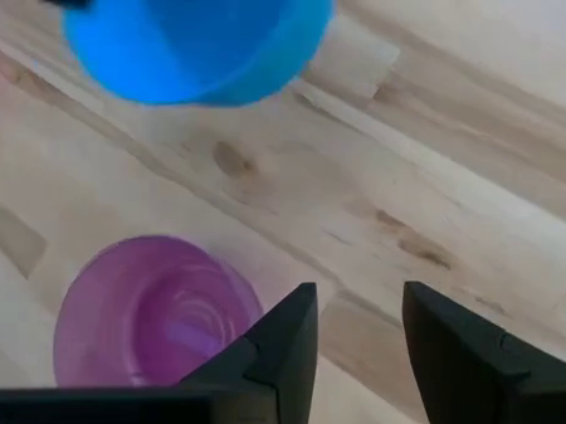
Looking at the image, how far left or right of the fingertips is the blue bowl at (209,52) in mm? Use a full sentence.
Laterally, the blue bowl at (209,52) lies away from the gripper tips by 64 mm to the left.
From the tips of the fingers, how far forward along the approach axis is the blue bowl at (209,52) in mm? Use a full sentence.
Along where the gripper points, the separation between its tips and the blue bowl at (209,52) is 106 mm.
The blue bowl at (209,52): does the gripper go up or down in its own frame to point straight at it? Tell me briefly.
Shift up.
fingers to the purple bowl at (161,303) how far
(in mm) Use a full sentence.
The distance from the fingertips to the purple bowl at (161,303) is 193 mm.
